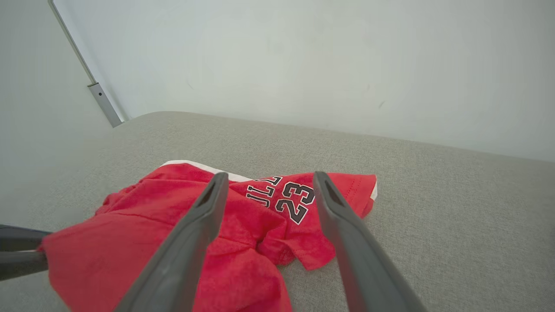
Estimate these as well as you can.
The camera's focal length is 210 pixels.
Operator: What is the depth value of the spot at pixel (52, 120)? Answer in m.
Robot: 0.767m
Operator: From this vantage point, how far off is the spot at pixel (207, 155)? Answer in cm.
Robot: 33.5cm
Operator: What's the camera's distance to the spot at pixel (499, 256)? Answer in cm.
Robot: 17.3cm
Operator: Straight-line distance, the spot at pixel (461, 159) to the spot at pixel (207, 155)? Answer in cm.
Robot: 36.8cm
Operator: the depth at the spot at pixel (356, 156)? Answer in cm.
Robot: 30.5cm
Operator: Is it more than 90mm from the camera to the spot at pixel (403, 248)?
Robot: yes
